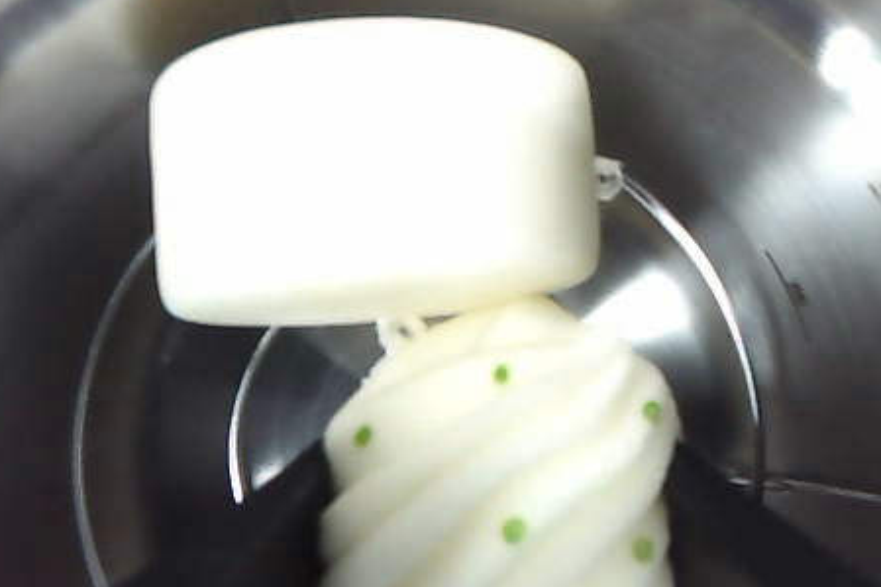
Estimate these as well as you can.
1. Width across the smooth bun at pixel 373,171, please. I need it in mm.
36
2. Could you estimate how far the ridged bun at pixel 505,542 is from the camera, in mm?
97
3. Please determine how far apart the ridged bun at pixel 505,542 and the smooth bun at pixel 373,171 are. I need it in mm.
44
